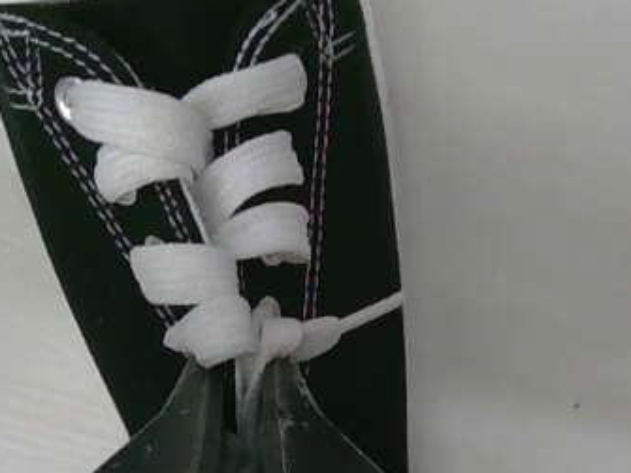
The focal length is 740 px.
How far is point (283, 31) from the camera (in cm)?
14.6
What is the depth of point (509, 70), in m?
0.19
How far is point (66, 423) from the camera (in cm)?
22.4
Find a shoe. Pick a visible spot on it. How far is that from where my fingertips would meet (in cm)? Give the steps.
Where the fingertips would meet: at (247, 374), depth ≈ 14.9 cm
Shoe: at (172, 27), depth ≈ 14.5 cm
Forward = object depth - fingertip depth = 14.5 - 14.9 = -0.4 cm
Right of the fingertips ≈ -1.5 cm
Down from the fingertips ≈ -6.9 cm
Distance = sqrt(forward^2 + right^2 + down^2) = sqrt((-0.4)^2 + (-1.5)^2 + (-6.9)^2) = 7.1 cm
